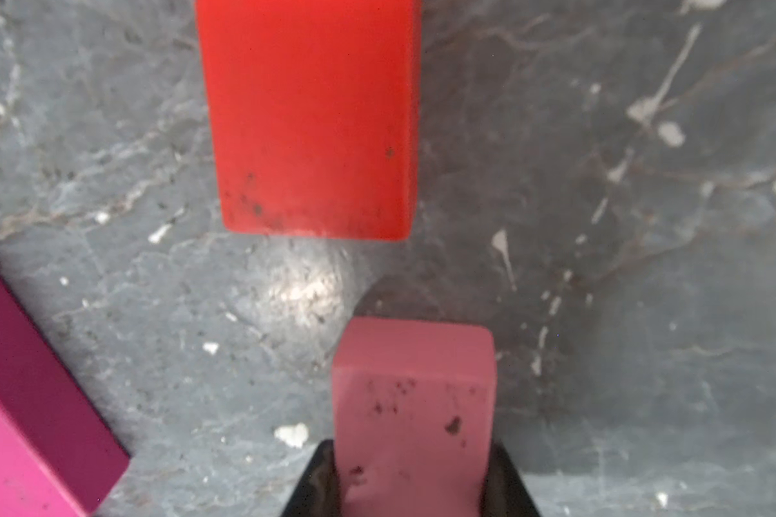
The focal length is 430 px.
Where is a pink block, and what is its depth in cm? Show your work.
Location: (414, 375)
Edges: (336, 458), (488, 458)
Span in the image = 488 - 336 = 152 px
Physical span ~ 2.9 cm
Depth = focal length * physical span / span in the image = 430 * 2.9 / 152 = 8.2 cm
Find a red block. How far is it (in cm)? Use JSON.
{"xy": [307, 29], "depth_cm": 5.9}
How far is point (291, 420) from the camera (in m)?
0.102
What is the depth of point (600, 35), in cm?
6.8
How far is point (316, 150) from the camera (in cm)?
6.4
